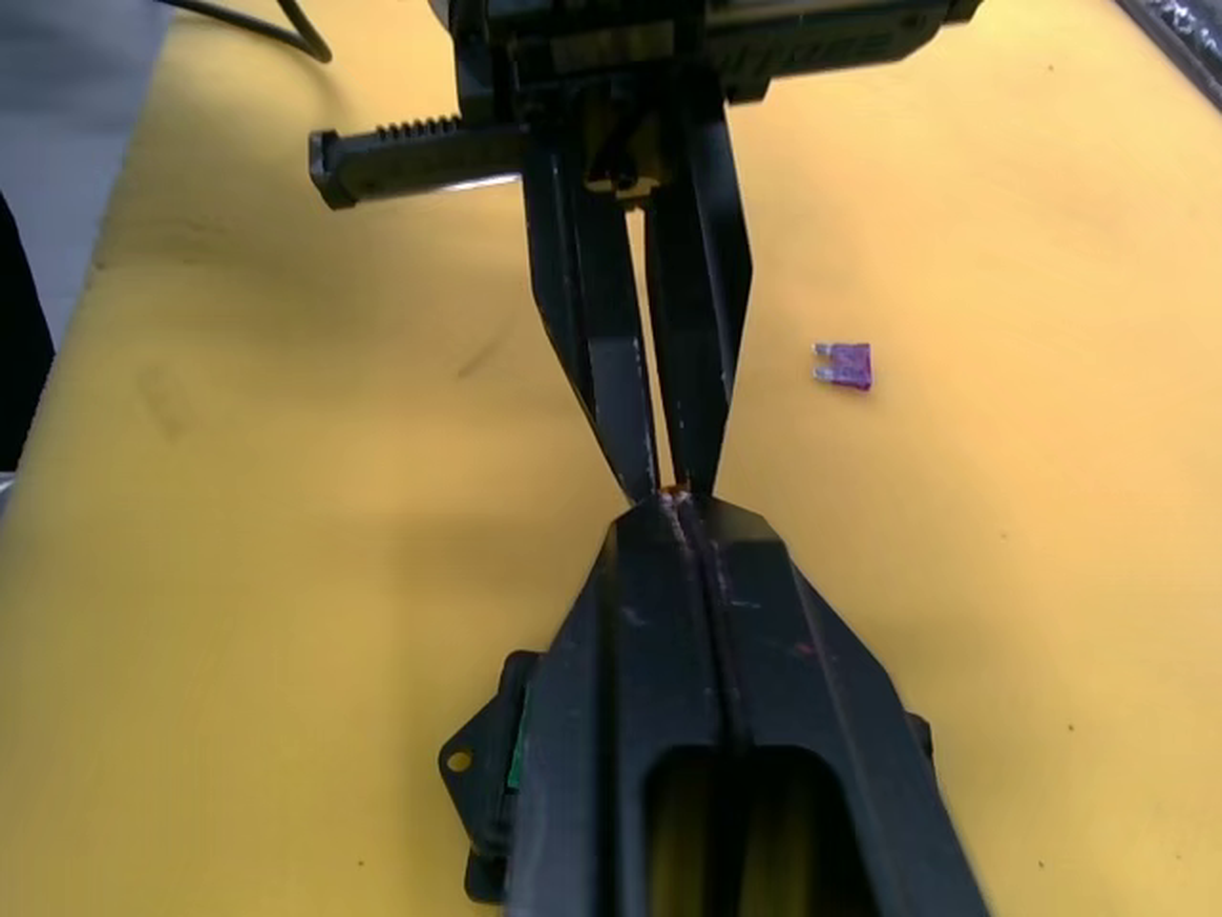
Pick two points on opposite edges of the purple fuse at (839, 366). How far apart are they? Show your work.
True span: about 1.9 cm
Edge pixels: (814, 366), (871, 366)
Span in pixels = 871 - 814 = 57 px
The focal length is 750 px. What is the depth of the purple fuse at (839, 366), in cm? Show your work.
Depth = focal length * true span / span in pixels = 750 * 1.9 / 57 = 25.0 cm
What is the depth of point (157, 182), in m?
0.249
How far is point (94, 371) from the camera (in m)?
0.204
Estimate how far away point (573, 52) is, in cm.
11.2
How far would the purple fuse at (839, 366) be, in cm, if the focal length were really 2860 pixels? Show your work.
Depth = focal length * true span / span in pixels = 2860 * 1.9 / 57 = 95.3 cm
